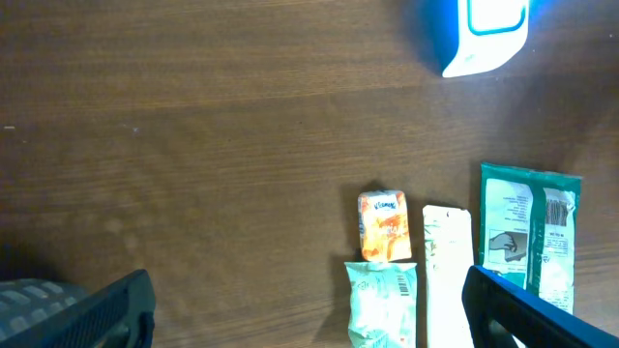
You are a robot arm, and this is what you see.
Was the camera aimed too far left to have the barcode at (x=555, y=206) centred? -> yes
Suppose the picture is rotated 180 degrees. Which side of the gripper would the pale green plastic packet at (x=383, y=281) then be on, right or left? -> left
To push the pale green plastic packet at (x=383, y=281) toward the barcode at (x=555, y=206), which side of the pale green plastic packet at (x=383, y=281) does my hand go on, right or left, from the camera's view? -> left
